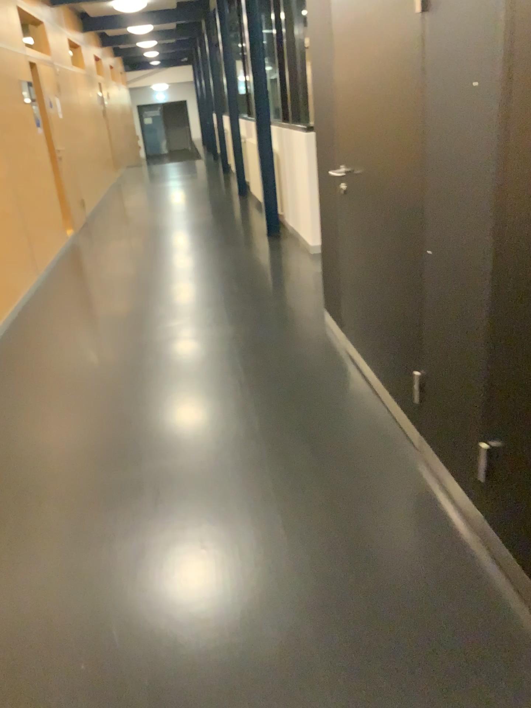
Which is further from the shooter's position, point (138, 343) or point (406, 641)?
point (138, 343)

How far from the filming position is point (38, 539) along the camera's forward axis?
85.4 inches

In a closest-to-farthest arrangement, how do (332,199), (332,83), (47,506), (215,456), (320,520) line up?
(320,520)
(47,506)
(215,456)
(332,83)
(332,199)

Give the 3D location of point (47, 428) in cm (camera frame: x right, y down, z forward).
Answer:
(-108, 41, 295)

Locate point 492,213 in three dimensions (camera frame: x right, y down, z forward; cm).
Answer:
(60, -35, 157)

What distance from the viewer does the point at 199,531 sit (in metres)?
2.12

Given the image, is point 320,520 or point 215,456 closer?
point 320,520

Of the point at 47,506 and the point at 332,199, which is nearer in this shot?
the point at 47,506

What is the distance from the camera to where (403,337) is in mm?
2457

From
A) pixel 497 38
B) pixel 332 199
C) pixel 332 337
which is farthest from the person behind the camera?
pixel 332 337

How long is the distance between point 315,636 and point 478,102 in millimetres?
1524

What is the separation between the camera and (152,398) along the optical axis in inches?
124

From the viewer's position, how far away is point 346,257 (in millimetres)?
3113

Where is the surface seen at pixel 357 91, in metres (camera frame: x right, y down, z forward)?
(0.40, -1.10, 2.56)

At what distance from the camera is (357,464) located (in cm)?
241

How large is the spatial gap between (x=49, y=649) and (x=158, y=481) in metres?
0.81

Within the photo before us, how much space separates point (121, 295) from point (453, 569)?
12.2ft

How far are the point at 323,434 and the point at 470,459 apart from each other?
83cm

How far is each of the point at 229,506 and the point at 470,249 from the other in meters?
1.25

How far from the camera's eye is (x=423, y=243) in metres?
2.10

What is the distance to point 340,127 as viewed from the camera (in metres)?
2.90

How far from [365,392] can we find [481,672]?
1591mm

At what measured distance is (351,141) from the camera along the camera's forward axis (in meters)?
2.76
